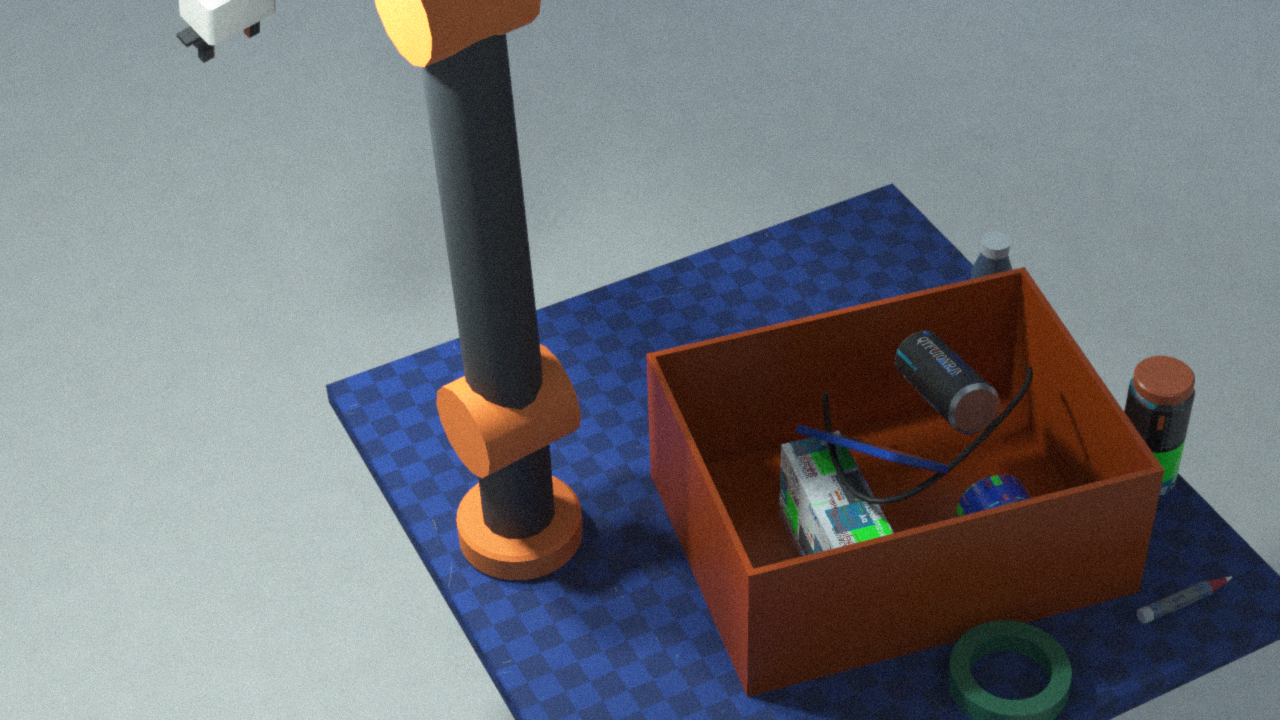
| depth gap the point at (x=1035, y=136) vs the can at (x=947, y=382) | 2.03 meters |
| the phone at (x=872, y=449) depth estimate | 1.91 meters |
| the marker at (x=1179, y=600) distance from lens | 1.99 meters |
